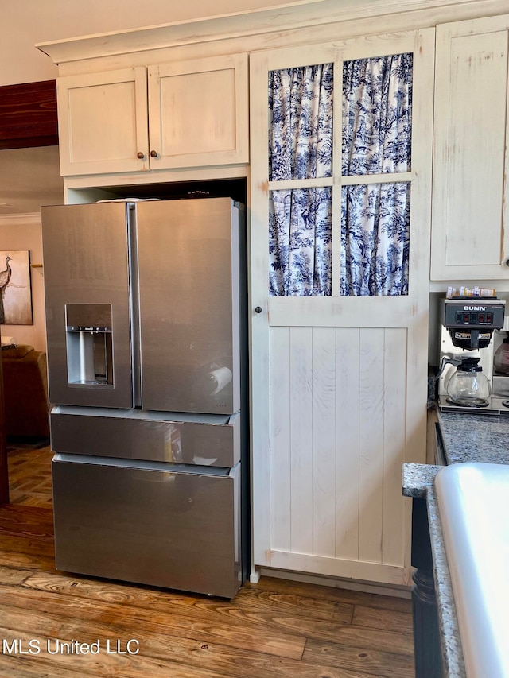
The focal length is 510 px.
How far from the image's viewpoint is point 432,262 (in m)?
1.92

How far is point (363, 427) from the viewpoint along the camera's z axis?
2.06 metres

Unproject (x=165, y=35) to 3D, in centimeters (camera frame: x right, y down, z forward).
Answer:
(-37, -126, 210)

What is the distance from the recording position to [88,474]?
2260mm

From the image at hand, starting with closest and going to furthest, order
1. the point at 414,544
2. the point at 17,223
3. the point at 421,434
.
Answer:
the point at 414,544, the point at 421,434, the point at 17,223

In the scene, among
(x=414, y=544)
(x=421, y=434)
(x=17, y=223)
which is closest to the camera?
(x=414, y=544)

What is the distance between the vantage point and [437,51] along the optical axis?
184cm

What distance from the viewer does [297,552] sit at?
7.15ft

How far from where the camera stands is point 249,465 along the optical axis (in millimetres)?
2262

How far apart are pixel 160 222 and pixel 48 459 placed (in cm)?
278

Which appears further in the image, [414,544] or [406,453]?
[406,453]

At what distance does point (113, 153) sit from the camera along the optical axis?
224 centimetres

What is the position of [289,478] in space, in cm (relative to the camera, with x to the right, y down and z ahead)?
(15, 60, 217)

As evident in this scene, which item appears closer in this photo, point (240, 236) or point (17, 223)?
point (240, 236)

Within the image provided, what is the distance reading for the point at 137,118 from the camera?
2.18 meters

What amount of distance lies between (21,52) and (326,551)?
298cm

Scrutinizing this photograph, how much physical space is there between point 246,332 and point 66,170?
3.65 ft

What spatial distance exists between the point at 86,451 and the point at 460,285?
5.65 ft

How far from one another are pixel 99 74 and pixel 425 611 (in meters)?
2.31

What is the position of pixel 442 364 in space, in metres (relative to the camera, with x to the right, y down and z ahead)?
(0.74, 0.10, 2.00)

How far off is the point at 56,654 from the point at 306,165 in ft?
6.85

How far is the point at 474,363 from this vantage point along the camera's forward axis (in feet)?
6.13
